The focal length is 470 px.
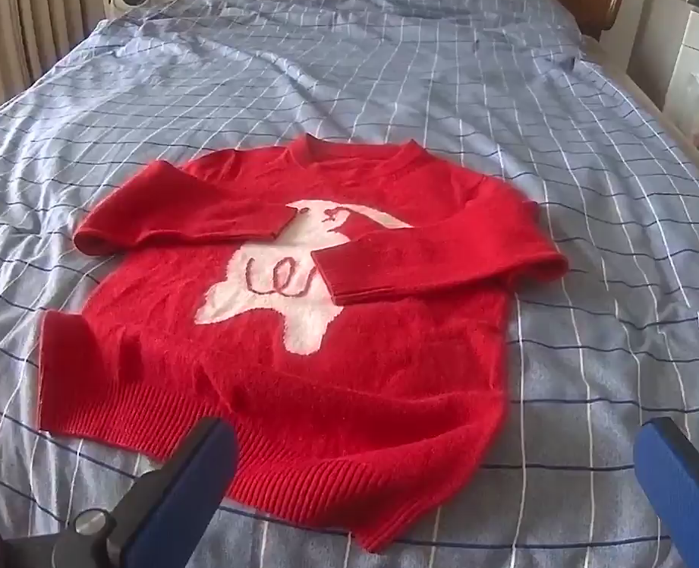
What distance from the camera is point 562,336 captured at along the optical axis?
336 millimetres

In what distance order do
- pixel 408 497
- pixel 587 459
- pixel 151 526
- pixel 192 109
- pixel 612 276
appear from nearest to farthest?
pixel 151 526 < pixel 408 497 < pixel 587 459 < pixel 612 276 < pixel 192 109

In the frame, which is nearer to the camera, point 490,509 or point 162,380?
point 490,509

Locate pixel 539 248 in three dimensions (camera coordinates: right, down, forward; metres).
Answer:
(0.160, -0.030, 0.373)

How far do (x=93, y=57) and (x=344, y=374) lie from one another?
120.6 cm

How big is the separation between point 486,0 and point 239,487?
153.9 centimetres

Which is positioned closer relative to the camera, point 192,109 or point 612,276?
point 612,276

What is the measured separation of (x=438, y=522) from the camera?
243 millimetres

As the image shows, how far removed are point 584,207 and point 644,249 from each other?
0.08 metres

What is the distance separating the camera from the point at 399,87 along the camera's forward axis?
0.76 m

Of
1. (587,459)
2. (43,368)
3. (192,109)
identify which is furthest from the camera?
(192,109)

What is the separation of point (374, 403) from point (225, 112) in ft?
1.88

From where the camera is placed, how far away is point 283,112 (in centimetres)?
67.3

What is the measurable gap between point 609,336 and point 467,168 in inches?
10.82

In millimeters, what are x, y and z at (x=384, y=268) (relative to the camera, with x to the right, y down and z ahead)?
(29, -13, 387)

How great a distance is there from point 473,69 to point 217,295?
30.00 inches

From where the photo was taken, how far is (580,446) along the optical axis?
26.6cm

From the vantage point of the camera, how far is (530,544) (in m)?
0.23

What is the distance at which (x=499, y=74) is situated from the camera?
33.74 inches

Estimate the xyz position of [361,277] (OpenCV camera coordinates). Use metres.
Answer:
(0.010, -0.005, 0.378)

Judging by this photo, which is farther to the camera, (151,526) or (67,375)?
(67,375)

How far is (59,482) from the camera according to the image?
26.6cm

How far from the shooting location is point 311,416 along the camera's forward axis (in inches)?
10.86
